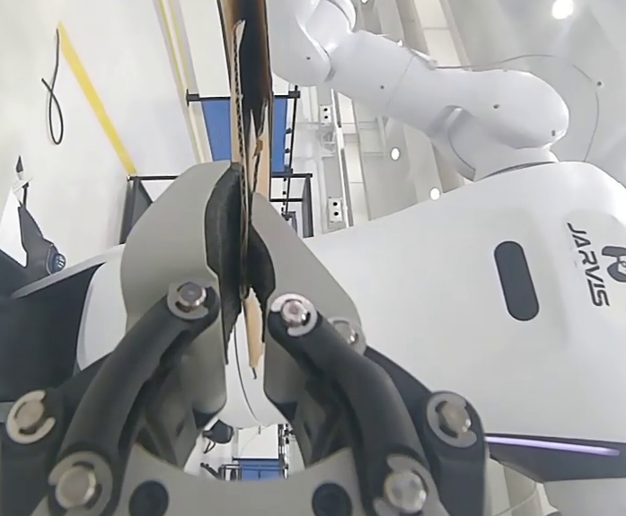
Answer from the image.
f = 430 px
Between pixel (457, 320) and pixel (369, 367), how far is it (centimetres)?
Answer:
34.3 cm
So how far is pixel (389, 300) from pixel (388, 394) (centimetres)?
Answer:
36.1 cm
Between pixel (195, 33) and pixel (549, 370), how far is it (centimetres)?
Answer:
366.7 cm
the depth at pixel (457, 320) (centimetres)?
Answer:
40.5 cm
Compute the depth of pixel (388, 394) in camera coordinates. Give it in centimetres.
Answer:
7.8 cm
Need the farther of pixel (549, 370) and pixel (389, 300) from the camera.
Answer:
pixel (389, 300)
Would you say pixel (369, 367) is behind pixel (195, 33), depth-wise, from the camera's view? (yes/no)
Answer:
no
